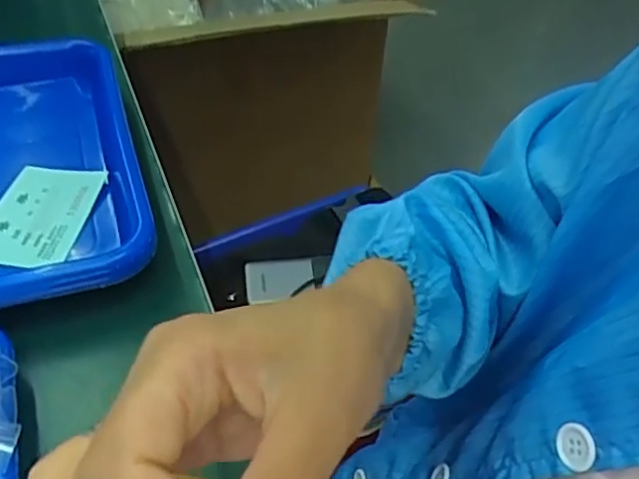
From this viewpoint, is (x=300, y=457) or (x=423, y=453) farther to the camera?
(x=423, y=453)

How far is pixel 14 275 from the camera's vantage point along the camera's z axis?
0.369m

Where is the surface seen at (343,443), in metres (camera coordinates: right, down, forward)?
(0.007, 0.058, 0.182)

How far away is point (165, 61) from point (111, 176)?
0.552 metres

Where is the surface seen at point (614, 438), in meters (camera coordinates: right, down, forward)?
(0.121, 0.082, 0.255)

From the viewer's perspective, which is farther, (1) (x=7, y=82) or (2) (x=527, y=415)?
(1) (x=7, y=82)

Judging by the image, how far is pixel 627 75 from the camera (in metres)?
0.282

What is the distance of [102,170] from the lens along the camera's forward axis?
431 mm

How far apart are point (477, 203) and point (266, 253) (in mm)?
441

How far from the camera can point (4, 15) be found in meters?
0.862

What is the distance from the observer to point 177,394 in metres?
0.170

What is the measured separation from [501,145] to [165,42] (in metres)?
0.629

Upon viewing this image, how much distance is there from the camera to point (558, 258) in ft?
1.011

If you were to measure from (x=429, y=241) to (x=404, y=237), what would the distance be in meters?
0.027

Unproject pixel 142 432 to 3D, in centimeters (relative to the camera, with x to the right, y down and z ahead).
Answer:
(-4.4, 4.8, 15.9)

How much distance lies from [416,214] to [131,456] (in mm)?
193

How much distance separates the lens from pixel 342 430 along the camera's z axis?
182 mm

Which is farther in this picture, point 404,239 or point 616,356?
point 404,239

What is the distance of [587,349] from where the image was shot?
0.886 feet

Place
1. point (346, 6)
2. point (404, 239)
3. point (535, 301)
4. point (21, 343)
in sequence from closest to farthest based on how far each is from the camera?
point (404, 239), point (535, 301), point (21, 343), point (346, 6)

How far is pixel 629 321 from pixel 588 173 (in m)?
0.072

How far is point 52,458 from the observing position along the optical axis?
7.61 inches

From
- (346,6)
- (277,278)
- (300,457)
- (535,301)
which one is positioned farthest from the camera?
(346,6)
